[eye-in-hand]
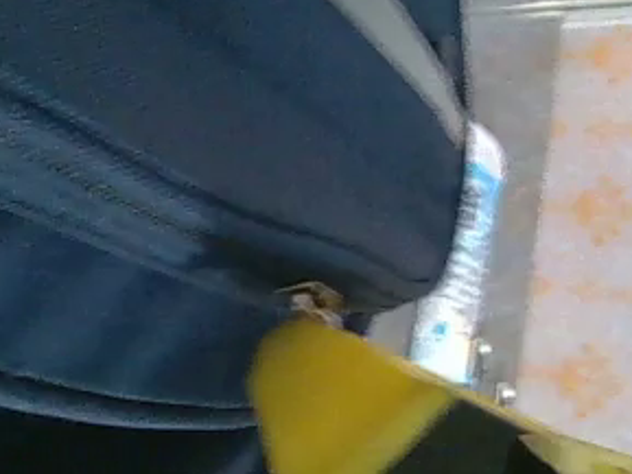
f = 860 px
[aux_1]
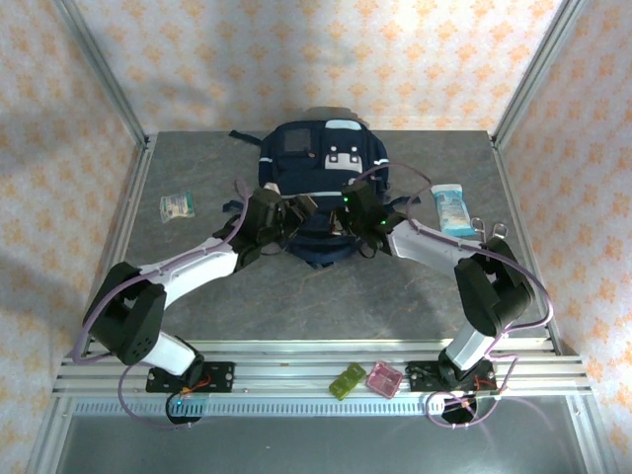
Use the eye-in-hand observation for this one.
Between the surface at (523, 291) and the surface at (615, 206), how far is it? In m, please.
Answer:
0.131 m
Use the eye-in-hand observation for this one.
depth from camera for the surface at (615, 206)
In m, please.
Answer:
0.744 m
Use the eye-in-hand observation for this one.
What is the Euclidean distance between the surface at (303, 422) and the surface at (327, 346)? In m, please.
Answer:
0.015 m
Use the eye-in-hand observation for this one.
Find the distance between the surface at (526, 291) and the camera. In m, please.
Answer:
0.683 m
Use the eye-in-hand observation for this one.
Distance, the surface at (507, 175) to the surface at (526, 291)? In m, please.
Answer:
0.103 m
